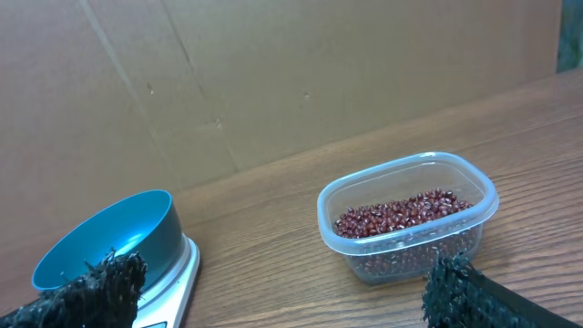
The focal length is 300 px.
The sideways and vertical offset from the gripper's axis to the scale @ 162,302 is 14.8 centimeters to the left and 21.7 centimeters down.
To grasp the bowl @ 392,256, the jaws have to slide right.
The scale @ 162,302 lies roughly 31.3 centimeters from the fingertips.
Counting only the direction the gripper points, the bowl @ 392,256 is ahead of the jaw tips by 13.1 centimeters.
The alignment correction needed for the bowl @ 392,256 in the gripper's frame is 9.0 centimeters to the right and 11.2 centimeters down.
